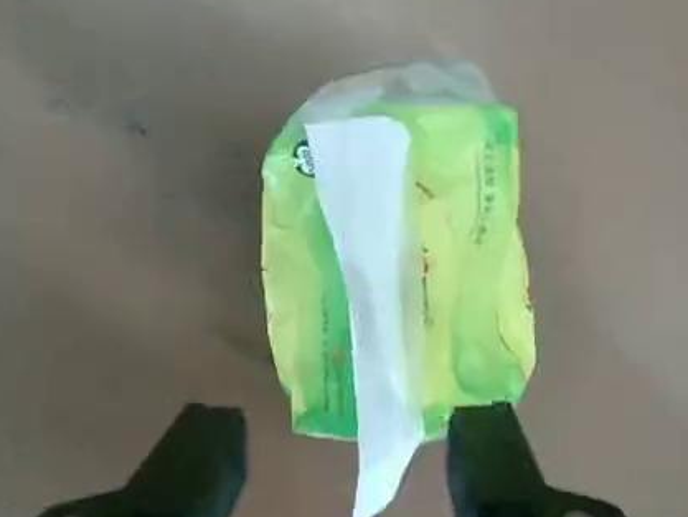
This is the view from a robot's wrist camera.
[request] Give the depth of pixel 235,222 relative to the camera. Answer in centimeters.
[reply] 27.9 centimeters
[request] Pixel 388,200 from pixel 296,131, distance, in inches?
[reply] 1.9 inches
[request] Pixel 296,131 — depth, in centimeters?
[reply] 23.3 centimeters
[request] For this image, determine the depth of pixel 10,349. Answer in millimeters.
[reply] 294 millimeters
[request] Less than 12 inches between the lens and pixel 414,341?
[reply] yes
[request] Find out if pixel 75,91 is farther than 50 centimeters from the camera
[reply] no
